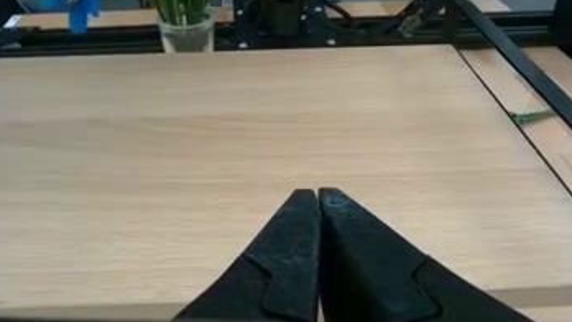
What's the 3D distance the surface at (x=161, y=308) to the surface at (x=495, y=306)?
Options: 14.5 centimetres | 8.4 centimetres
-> 14.5 centimetres
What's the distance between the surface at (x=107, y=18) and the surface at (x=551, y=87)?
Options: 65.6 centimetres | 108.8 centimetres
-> 65.6 centimetres
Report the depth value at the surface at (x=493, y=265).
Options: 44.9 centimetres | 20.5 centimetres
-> 20.5 centimetres
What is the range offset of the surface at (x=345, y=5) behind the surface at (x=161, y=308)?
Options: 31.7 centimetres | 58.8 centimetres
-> 58.8 centimetres
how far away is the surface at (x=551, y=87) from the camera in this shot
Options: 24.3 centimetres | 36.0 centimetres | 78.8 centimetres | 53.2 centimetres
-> 24.3 centimetres
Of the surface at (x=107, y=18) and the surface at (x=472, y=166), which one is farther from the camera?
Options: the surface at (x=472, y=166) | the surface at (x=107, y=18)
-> the surface at (x=107, y=18)
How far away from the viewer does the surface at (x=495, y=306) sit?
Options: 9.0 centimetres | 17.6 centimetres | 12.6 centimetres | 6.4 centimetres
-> 6.4 centimetres
